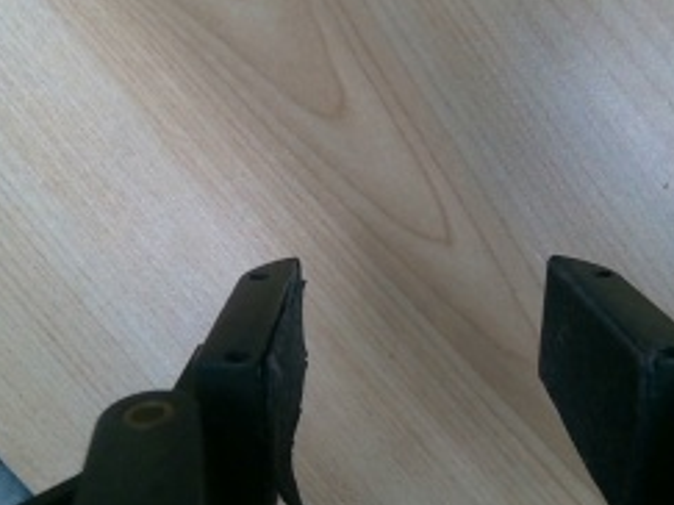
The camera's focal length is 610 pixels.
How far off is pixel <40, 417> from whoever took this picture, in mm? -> 151 millimetres
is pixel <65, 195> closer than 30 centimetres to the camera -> yes
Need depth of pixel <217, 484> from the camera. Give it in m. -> 0.074 metres
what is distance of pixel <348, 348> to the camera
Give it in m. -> 0.148 metres
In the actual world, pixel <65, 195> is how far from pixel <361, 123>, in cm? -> 7.2 centimetres
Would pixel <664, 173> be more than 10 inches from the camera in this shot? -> no
